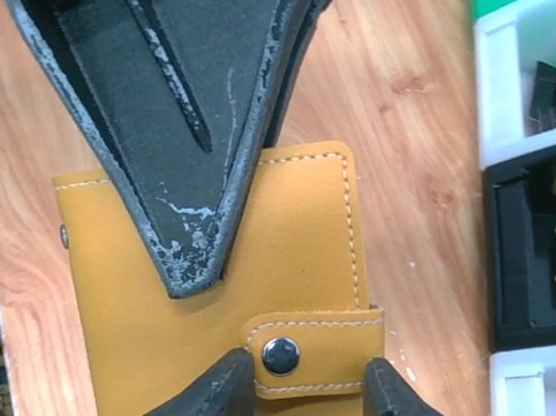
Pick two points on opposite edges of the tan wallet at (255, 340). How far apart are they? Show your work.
Real size ≈ 7.7 cm
Edges: (91, 371), (383, 317)
Size in pixels = √((383 − 91)² + (371 − 317)²) = 297 px
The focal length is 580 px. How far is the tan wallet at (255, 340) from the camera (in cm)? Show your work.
Distance from the camera = focal length × real size / size in pixels = 580 × 7.7 / 297 = 15.0 cm
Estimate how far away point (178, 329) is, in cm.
14.6
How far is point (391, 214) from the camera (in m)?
0.375
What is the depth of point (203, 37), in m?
0.131
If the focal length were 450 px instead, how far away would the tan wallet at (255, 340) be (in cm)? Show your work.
Distance from the camera = focal length × real size / size in pixels = 450 × 7.7 / 297 = 11.7 cm
